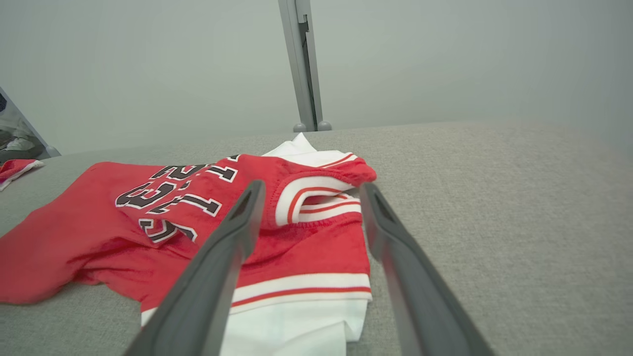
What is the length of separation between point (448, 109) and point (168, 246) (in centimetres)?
64.5

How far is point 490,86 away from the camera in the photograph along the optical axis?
1.811 ft

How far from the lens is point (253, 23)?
54.1cm

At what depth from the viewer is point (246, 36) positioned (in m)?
0.56

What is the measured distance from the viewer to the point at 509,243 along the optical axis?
18.4 cm

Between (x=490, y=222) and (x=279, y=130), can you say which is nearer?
(x=490, y=222)

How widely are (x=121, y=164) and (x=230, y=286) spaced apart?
36.6cm

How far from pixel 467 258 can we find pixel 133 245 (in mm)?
270

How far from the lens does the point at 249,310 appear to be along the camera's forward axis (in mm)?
162

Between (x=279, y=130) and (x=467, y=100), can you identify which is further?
(x=279, y=130)

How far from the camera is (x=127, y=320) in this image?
0.17m

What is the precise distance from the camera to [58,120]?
781 mm

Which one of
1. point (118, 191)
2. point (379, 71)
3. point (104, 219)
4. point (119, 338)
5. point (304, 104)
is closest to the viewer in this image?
point (119, 338)

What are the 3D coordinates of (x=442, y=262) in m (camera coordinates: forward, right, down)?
(0.178, 0.095, 0.065)

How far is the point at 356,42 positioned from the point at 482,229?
484 mm

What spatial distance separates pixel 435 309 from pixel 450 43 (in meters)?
0.61

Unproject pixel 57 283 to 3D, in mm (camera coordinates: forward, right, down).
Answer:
(181, -206, 87)

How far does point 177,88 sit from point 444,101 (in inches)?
27.57

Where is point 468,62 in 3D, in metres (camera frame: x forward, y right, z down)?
(0.529, 0.341, -0.251)

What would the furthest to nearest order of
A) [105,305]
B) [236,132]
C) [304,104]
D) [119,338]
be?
[236,132], [304,104], [105,305], [119,338]

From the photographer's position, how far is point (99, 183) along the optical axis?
30.4 centimetres

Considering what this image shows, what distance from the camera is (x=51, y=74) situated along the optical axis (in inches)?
26.72

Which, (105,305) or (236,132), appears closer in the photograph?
(105,305)
